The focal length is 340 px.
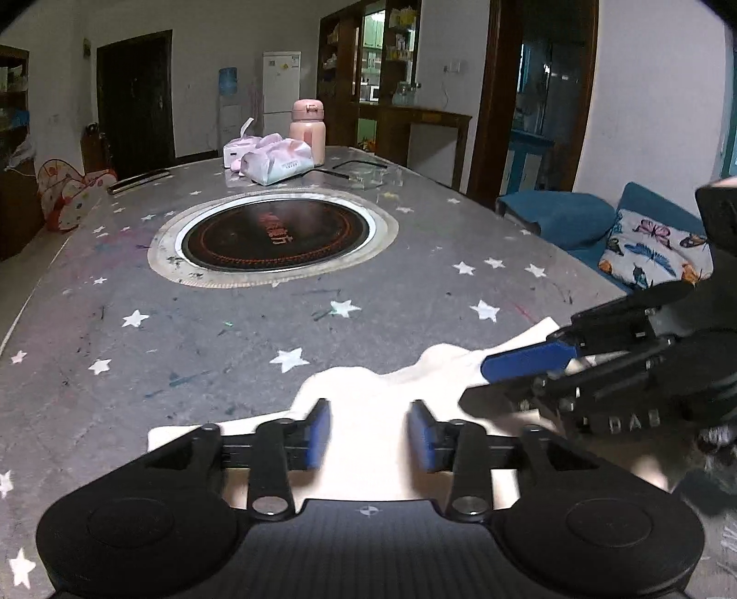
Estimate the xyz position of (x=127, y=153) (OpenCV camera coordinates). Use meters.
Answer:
(-3.069, -2.156, 3.102)

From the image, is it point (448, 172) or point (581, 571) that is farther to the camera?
point (448, 172)

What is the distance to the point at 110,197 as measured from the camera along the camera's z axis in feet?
1.835

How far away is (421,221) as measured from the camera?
442 millimetres

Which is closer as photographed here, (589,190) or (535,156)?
(589,190)

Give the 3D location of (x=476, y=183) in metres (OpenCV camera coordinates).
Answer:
(0.786, -1.040, 2.301)

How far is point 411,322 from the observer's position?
261 millimetres

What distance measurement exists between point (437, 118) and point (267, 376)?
2376 millimetres

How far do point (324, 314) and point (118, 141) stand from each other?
15.474ft

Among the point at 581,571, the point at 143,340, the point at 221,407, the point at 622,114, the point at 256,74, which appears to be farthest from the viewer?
the point at 256,74

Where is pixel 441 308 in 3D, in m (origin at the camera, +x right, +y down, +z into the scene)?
(0.058, -0.013, 0.279)

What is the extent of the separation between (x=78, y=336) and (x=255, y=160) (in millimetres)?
432

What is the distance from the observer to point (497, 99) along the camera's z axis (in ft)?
6.269

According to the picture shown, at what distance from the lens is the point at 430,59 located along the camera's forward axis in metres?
2.186

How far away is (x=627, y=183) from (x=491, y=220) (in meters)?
1.428

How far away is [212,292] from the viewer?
0.918ft

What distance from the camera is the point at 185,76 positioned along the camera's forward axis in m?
3.018

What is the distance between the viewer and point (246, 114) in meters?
3.682

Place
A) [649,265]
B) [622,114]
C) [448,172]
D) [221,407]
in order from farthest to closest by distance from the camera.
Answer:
1. [448,172]
2. [622,114]
3. [649,265]
4. [221,407]

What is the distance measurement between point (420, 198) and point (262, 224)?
0.844 ft

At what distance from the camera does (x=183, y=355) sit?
0.704ft

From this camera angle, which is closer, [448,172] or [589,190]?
[589,190]

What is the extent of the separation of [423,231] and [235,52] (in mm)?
4701
